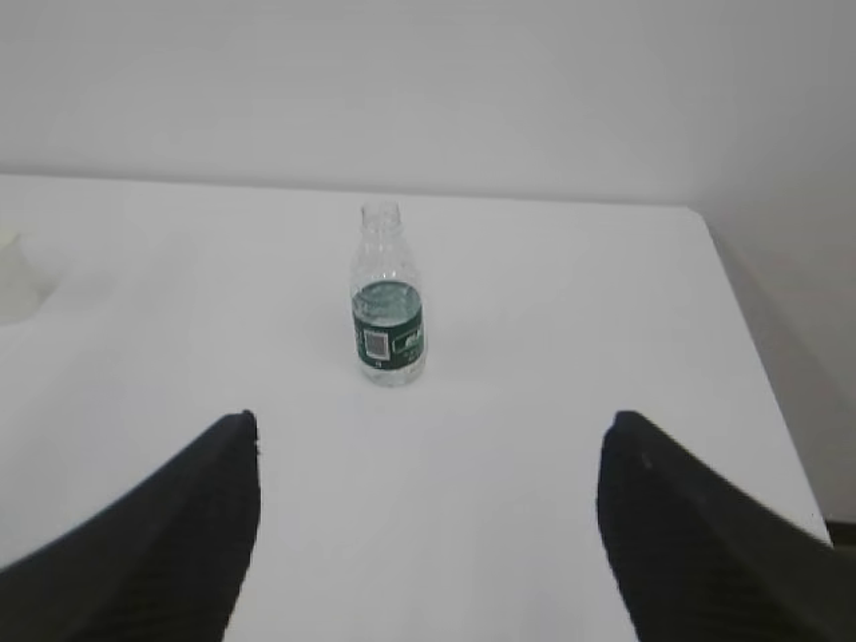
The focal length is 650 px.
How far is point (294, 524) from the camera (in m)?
0.461
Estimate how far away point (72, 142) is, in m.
0.845
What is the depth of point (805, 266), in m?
0.861
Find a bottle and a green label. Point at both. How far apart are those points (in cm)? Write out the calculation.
Bottle: at (384, 277), depth ≈ 51.8 cm
Green label: at (384, 347), depth ≈ 54.1 cm
Offset in the image plane ≈ 5.7 cm
Depth offset = 54.1 - 51.8 = 2.3 cm
Straight-line distance = √(offset in the image plane² + depth offset²) = √(5.7² + 2.3²) = 6.1 cm
